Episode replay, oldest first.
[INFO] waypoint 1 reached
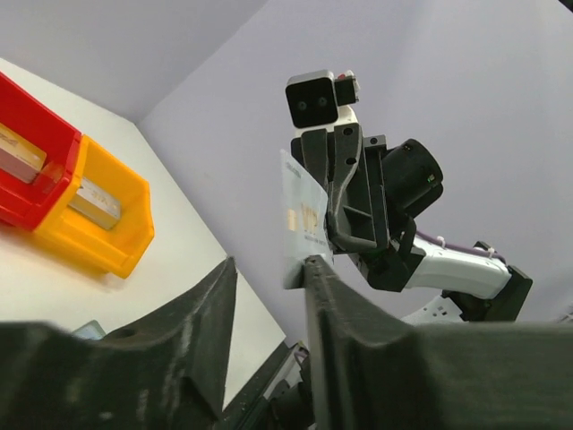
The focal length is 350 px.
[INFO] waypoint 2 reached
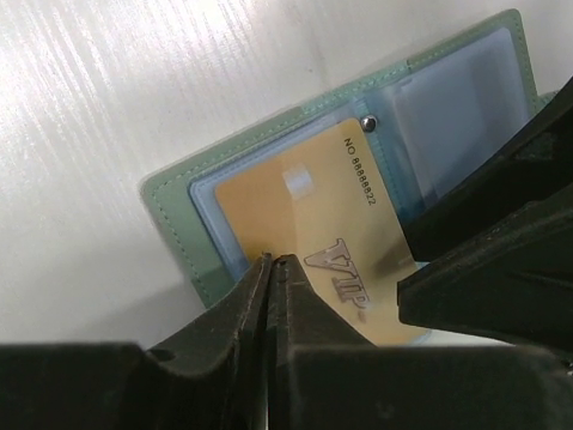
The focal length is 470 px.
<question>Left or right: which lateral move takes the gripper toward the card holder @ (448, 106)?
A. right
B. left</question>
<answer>A. right</answer>
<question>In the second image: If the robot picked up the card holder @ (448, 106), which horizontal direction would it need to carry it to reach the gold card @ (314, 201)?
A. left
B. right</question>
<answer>A. left</answer>
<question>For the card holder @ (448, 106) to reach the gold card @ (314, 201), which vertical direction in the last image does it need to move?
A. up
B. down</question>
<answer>B. down</answer>
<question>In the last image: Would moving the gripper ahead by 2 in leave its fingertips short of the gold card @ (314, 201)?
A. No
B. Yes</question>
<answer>A. No</answer>
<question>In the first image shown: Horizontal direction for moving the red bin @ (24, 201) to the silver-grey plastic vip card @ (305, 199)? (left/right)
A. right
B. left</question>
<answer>A. right</answer>
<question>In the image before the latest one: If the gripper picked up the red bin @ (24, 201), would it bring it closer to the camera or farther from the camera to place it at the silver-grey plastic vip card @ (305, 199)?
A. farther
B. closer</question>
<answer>B. closer</answer>
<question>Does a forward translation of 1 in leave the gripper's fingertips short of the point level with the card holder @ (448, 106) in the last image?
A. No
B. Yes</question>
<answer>B. Yes</answer>
